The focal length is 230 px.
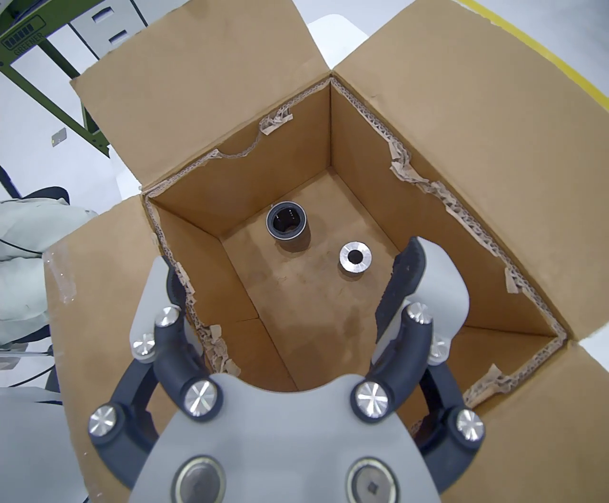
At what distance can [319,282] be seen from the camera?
0.320m

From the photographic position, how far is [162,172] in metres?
0.223

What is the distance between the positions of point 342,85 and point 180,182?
19.0cm

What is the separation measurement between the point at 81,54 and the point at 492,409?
2404 millimetres

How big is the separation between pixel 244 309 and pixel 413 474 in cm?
25.8

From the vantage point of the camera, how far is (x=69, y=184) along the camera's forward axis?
1203 millimetres

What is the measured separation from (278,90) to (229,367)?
25.6 centimetres

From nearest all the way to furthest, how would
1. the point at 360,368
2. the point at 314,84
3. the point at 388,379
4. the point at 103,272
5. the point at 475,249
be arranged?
the point at 388,379 → the point at 475,249 → the point at 103,272 → the point at 314,84 → the point at 360,368

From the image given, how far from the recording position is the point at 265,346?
27.8 centimetres

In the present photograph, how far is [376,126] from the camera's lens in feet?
0.666

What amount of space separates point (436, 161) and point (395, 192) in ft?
0.203

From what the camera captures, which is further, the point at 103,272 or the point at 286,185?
the point at 286,185

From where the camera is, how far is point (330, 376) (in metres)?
0.287

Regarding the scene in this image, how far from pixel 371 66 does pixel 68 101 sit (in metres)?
2.163

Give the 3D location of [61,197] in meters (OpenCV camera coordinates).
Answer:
(-0.667, -0.123, 0.612)

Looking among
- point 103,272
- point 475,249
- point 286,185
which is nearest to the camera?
point 475,249

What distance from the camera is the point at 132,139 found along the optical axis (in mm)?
212

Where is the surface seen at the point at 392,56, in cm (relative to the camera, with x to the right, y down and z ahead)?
(9.0, -16.9, 19.8)

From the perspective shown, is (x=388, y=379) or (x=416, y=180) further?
(x=416, y=180)

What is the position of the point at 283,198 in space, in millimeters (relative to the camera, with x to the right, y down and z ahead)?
(-20, -67, 361)

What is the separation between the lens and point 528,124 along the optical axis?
0.496 feet

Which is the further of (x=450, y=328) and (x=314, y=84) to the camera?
(x=314, y=84)

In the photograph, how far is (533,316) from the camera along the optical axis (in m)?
0.150
